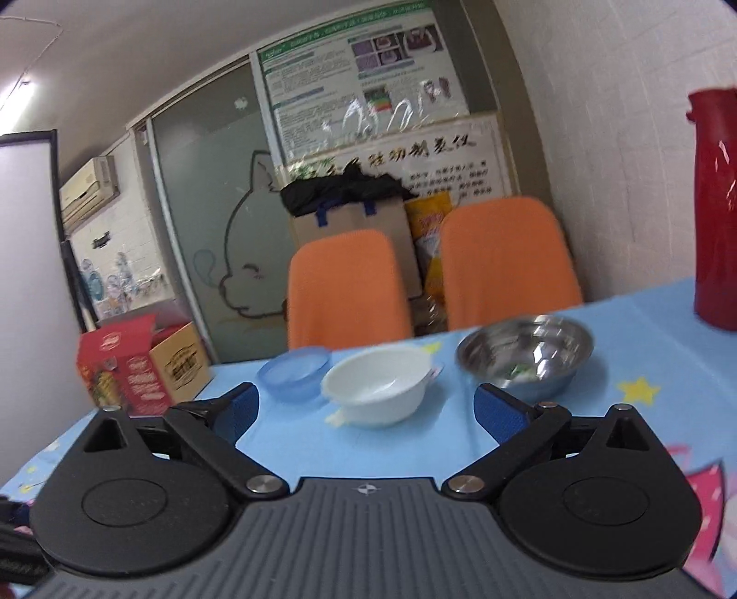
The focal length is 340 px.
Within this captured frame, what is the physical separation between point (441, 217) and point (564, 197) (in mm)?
476

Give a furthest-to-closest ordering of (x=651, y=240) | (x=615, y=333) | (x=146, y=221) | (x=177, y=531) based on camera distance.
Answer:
1. (x=146, y=221)
2. (x=651, y=240)
3. (x=615, y=333)
4. (x=177, y=531)

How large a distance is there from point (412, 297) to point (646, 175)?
0.855 metres

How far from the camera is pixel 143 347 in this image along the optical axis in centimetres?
41.6

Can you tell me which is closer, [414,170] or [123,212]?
[414,170]

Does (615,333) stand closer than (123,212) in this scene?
Yes

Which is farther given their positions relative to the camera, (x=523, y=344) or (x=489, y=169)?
(x=489, y=169)

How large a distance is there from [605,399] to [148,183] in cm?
208.8

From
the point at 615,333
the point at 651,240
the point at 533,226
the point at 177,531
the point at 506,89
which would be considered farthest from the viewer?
the point at 506,89

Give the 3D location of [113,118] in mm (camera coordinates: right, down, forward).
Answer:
(-1373, -976, 1263)

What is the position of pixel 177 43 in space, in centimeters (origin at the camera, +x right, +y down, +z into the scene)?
(-77.8, -104.0, 93.5)

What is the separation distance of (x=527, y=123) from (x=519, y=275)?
71.4 centimetres

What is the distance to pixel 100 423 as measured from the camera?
0.207 ft

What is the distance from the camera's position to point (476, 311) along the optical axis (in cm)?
87.7

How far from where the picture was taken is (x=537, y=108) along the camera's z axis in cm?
103.3

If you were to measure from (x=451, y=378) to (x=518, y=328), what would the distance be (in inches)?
3.76

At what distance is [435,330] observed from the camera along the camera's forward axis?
1.126m

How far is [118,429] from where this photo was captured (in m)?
0.065

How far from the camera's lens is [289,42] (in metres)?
1.164

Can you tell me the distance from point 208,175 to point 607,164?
1.629 meters

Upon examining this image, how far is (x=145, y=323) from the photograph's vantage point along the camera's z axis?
0.436 m

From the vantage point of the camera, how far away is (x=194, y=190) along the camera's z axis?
1.518 meters

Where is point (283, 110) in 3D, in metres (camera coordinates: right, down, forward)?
(-0.369, -0.814, 1.284)
